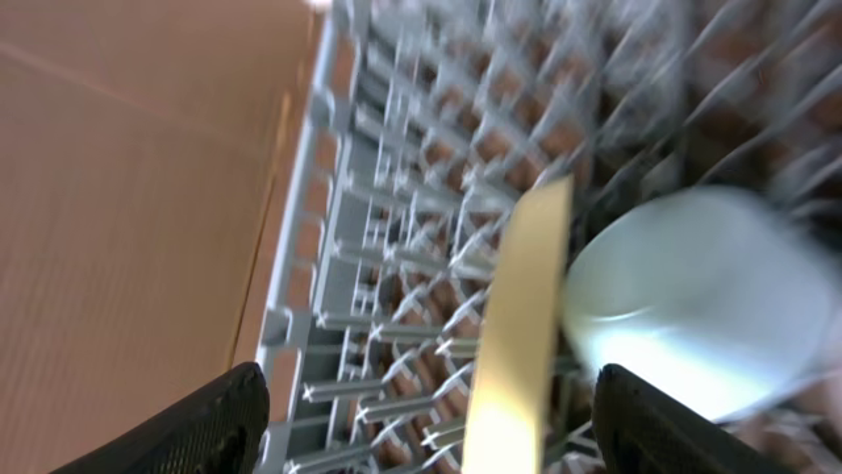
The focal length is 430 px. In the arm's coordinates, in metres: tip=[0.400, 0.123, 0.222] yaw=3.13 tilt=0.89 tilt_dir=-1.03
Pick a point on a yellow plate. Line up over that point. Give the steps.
Yellow plate: at (519, 328)
Going straight down, the gripper lands at: (514, 378)
Offset right in the image ≈ 0.001 m
Offset up in the image ≈ 0.017 m
Image right, in the arm's axes = (cos(yaw), sin(yaw)) = (cos(3.13), sin(3.13)) = (-1.000, 0.012)
Image up, in the arm's axes = (-sin(yaw), cos(yaw)) = (-0.012, -1.000)
Move = offset right · image right + offset up · image up = 0.001 · (-1.000, 0.012) + 0.017 · (-0.012, -1.000) = (-0.001, -0.017) m
Target = tip + move = (0.400, 0.123) + (-0.001, -0.017) = (0.399, 0.106) m
Length of the move = √((-0.001)² + (-0.017)²) = 0.017 m
Already lined up (within 0.02 m)? 0.017 < 0.02, so yes
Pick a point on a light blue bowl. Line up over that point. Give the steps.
Light blue bowl: at (696, 303)
Going straight down, the gripper lands at: (514, 378)
Offset right in the image ≈ 0.055 m
Offset up in the image ≈ 0.028 m
Image right, in the arm's axes = (cos(yaw), sin(yaw)) = (cos(3.13), sin(3.13)) = (-1.000, 0.012)
Image up, in the arm's axes = (-sin(yaw), cos(yaw)) = (-0.012, -1.000)
Move = offset right · image right + offset up · image up = 0.055 · (-1.000, 0.012) + 0.028 · (-0.012, -1.000) = (-0.055, -0.027) m
Target = tip + move = (0.400, 0.123) + (-0.055, -0.027) = (0.345, 0.096) m
Length of the move = √((-0.055)² + (-0.027)²) = 0.061 m
Already lined up (within 0.02 m)? 0.061 ≥ 0.02, so no
